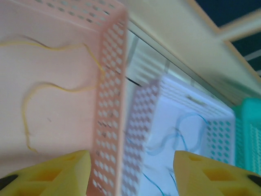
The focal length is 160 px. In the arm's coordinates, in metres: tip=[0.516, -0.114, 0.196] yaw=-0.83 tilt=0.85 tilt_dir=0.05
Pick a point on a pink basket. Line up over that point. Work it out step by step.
Pink basket: pixel (108, 102)
Going straight down, the gripper lands at: (60, 137)
Gap right in the picture ≈ 0.055 m
Gap up in the picture ≈ 0.050 m
Picture right, in the arm's axes = (cos(yaw), sin(yaw)) = (cos(-0.83), sin(-0.83)) = (0.675, -0.738)
Picture up, in the arm's axes = (-sin(yaw), cos(yaw)) = (0.738, 0.675)
Move = gap right × picture right + gap up × picture up = 0.055 × (0.675, -0.738) + 0.050 × (0.738, 0.675) = (0.074, -0.007) m
New position = tip + move = (0.516, -0.114) + (0.074, -0.007) = (0.590, -0.121) m
Length of the move = √(0.074² + (-0.007)²) = 0.074 m
Lined up to begin with (within 0.02 m)? 0.074 ≥ 0.02, so no
